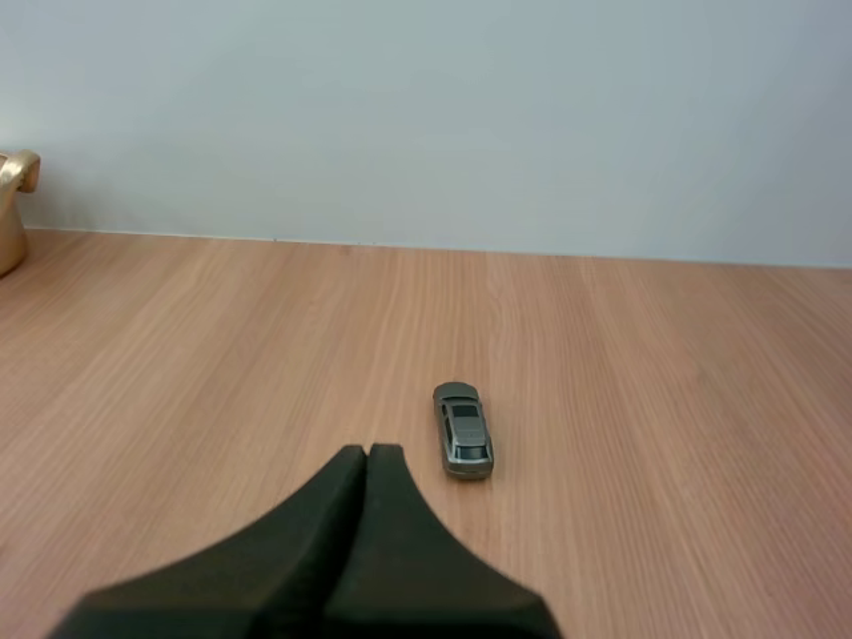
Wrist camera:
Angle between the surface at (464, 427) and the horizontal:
4°
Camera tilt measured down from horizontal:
35°
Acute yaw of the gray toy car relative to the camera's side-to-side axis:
83°
